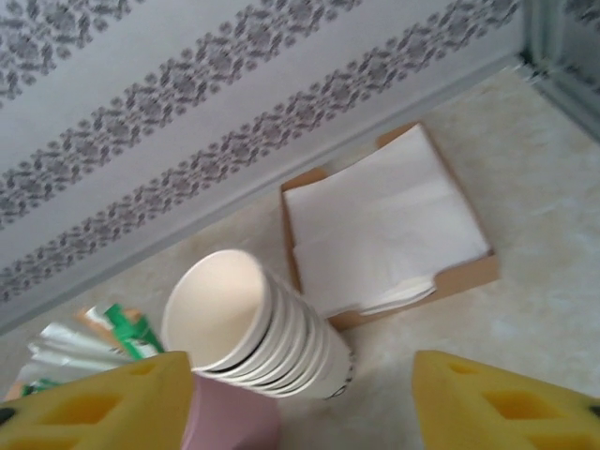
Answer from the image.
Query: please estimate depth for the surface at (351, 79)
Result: roughly 53.1cm
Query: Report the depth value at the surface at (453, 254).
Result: roughly 36.6cm
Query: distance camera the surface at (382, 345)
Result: roughly 39.9cm
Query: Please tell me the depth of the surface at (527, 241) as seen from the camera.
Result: roughly 38.4cm
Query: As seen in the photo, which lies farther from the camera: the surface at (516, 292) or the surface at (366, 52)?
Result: the surface at (366, 52)
